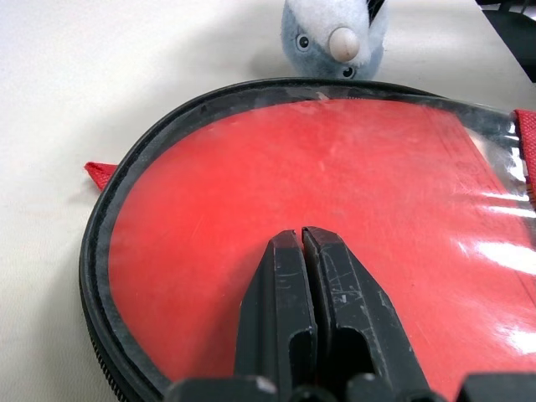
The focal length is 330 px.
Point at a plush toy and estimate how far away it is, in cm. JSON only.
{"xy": [332, 38], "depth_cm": 17.8}
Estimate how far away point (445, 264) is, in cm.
10.6
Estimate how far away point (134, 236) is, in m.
0.109
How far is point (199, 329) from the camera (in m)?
0.090
